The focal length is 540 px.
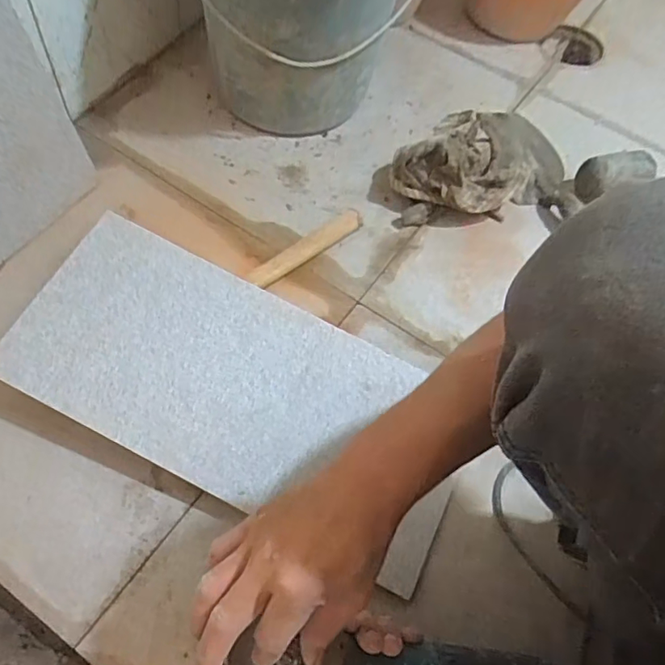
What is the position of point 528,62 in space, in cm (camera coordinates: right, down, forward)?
(30.1, -41.6, 98.1)

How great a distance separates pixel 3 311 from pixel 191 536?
0.365 metres

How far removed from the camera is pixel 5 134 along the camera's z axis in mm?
602

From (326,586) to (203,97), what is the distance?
0.761m

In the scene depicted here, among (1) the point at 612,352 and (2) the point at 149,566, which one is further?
(2) the point at 149,566

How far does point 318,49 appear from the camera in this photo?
71.5 centimetres

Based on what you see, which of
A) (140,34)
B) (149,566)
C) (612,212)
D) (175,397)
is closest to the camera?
(612,212)

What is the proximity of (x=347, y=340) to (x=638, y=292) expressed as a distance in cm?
43.5

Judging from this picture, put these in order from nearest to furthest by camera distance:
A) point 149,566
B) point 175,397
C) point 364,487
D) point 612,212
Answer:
point 612,212, point 364,487, point 149,566, point 175,397

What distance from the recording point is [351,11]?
0.684 m

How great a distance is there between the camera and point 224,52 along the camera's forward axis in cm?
74.1

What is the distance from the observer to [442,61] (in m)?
0.950

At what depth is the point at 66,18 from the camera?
2.371 feet

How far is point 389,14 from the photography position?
2.358 feet

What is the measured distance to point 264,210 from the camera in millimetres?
759

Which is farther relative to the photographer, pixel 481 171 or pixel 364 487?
pixel 481 171

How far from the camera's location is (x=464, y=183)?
763 millimetres

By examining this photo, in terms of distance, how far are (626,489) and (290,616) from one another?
0.191m

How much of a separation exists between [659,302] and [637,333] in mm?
12

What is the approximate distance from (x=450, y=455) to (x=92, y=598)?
0.375 metres

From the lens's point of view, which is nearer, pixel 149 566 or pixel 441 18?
pixel 149 566

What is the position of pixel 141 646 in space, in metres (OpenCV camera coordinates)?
(-0.183, 0.300, 0.454)

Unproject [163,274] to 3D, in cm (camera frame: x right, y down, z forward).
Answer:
(-20.1, -6.3, 62.1)
